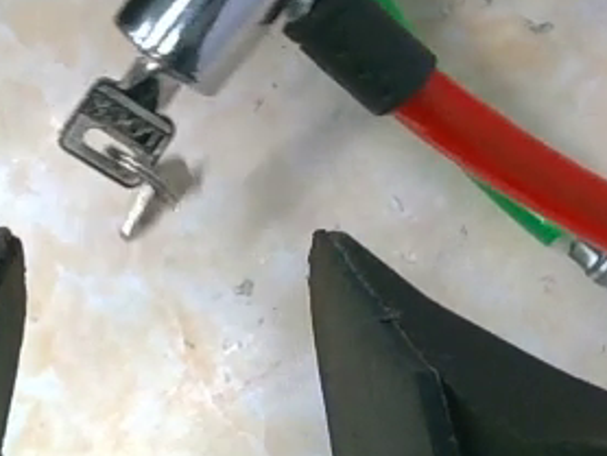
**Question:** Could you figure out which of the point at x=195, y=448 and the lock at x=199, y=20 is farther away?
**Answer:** the point at x=195, y=448

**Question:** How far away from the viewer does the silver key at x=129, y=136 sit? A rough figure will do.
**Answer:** 15 cm

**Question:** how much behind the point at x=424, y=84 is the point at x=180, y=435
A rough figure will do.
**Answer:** 7 cm

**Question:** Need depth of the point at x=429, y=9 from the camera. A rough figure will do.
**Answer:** 23 cm

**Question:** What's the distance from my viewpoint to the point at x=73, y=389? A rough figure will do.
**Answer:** 24 cm

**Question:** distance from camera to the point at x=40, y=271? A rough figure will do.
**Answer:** 24 cm

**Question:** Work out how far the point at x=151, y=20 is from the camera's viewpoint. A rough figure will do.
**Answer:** 14 cm

